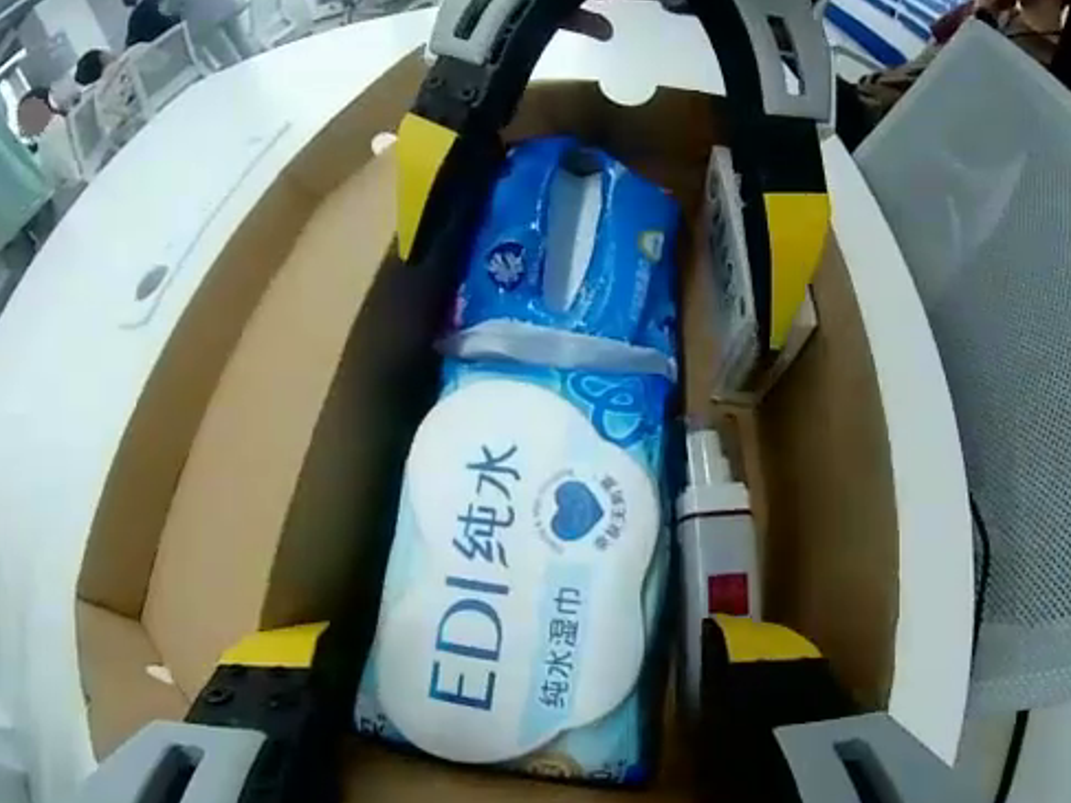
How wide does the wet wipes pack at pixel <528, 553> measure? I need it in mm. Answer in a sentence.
It's about 73 millimeters across.
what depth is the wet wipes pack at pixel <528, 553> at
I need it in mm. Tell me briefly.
Roughly 120 millimeters.
